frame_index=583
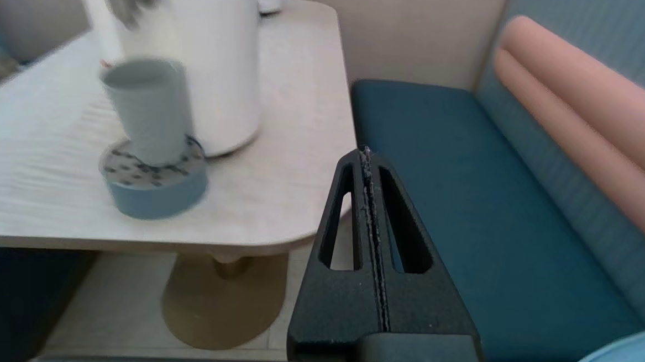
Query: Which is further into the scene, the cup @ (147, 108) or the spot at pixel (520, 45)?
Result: the spot at pixel (520, 45)
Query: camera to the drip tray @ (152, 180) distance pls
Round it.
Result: 43 centimeters
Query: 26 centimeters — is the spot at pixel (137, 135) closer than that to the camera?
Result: nope
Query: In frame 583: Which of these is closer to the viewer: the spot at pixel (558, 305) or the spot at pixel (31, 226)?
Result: the spot at pixel (31, 226)
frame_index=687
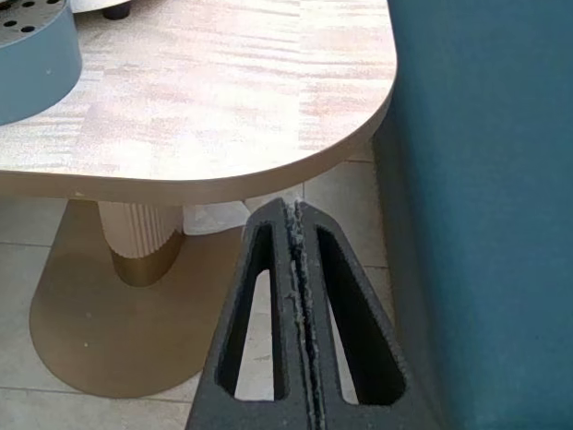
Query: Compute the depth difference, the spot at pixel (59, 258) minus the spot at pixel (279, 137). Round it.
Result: 84 centimeters
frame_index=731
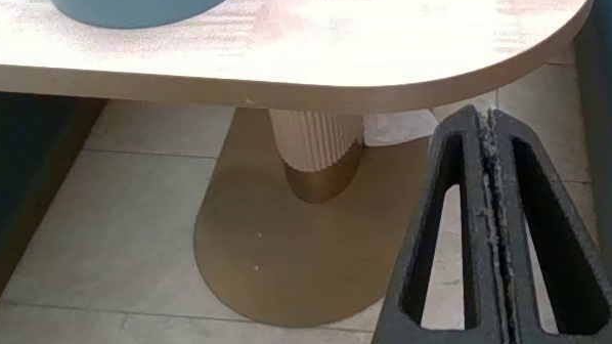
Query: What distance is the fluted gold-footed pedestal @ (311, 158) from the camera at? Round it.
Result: 112 centimeters
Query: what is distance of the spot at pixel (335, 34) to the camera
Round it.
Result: 36 centimeters
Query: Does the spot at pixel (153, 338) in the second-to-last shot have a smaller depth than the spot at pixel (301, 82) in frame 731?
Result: nope
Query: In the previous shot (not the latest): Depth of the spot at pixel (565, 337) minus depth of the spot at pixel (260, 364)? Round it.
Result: -44 centimeters
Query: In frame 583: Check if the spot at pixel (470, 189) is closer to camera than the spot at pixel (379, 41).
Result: yep
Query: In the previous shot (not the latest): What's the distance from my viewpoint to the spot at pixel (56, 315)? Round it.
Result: 111 centimeters
